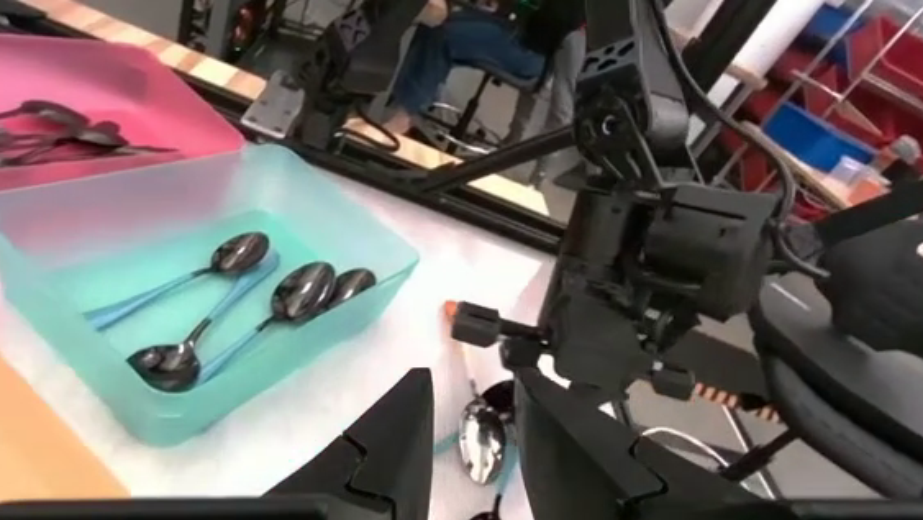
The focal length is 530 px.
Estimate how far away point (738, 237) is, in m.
0.311
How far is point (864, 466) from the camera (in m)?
1.039
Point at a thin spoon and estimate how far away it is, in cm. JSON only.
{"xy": [166, 363], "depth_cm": 33.7}
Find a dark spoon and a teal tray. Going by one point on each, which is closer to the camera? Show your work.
Dark spoon: pixel (240, 253), depth ≈ 43.6 cm
Teal tray: pixel (97, 237), depth ≈ 38.4 cm
Depths: 38.4 < 43.6
Answer: teal tray
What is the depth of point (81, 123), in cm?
48.4
